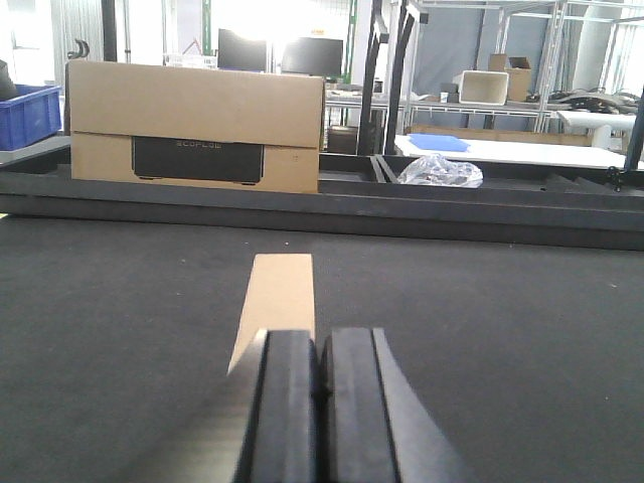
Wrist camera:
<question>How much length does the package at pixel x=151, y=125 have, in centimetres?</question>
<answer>About 47.5 cm.</answer>
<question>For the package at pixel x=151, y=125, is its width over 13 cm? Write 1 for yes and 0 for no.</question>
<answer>1</answer>
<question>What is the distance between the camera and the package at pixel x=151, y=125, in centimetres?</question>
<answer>About 93.7 cm.</answer>
